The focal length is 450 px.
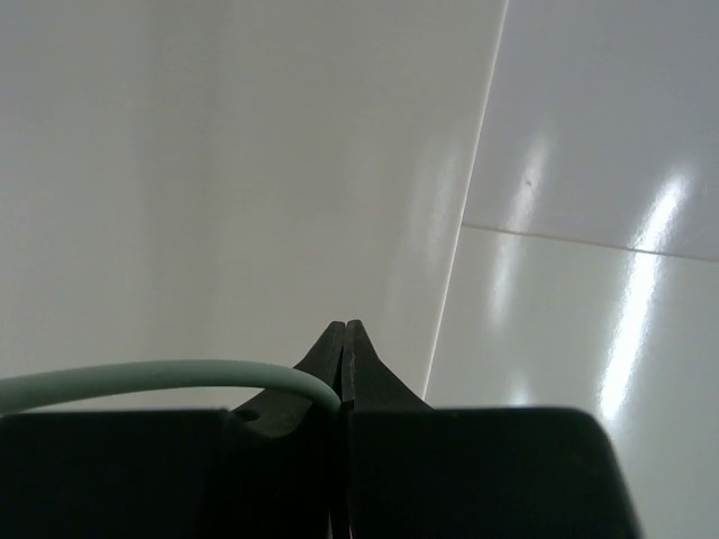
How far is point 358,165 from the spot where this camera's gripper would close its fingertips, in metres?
0.326

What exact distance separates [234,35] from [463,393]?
43.4 centimetres

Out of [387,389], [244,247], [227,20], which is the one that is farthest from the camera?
[244,247]

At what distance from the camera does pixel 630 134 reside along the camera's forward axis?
435 millimetres

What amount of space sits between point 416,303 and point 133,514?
1.543 ft

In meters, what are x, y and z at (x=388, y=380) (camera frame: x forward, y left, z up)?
(0.093, -0.005, -0.022)

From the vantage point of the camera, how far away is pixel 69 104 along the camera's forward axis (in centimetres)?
40.4

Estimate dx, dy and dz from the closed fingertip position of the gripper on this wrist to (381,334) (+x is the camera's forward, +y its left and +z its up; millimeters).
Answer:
(358, -27, -50)

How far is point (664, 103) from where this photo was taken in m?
0.429

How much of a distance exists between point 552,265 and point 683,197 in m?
0.156

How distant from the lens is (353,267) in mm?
482

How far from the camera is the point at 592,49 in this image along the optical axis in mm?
409

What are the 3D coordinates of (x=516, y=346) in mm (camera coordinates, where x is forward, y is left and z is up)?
(489, -171, -81)

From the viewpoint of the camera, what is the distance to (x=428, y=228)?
460 mm

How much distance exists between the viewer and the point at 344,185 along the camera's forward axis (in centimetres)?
45.5

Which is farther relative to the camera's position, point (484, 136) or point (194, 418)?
point (484, 136)

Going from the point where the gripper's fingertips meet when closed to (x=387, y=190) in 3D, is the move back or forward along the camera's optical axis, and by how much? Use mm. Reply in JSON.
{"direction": "forward", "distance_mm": 307}

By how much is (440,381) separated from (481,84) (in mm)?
310

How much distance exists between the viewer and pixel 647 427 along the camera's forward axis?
1.766ft

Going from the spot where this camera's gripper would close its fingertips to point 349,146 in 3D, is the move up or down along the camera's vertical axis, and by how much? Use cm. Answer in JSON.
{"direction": "up", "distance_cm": 14.5}

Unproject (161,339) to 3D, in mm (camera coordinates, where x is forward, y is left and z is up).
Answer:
(486, 221, -73)

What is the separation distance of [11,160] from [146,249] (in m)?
0.142

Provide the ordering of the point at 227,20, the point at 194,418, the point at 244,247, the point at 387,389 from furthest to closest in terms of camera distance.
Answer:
the point at 244,247, the point at 227,20, the point at 387,389, the point at 194,418

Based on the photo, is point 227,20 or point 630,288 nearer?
point 227,20

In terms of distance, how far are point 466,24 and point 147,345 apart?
46.0 cm

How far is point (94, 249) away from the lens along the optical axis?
0.448m

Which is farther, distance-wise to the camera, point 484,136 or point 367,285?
point 367,285
